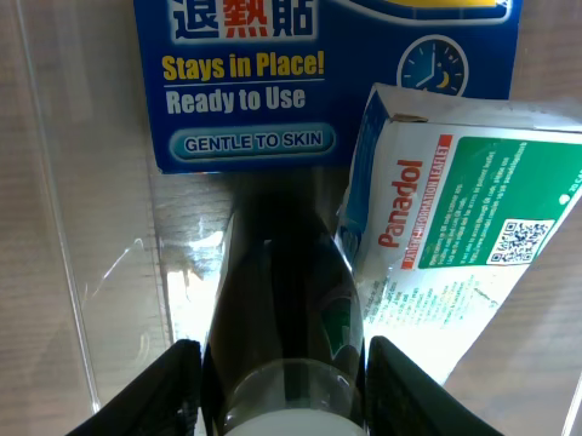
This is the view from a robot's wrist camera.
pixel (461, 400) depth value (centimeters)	19
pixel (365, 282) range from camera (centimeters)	11
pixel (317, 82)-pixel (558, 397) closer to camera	pixel (317, 82)
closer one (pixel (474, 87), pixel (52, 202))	pixel (474, 87)
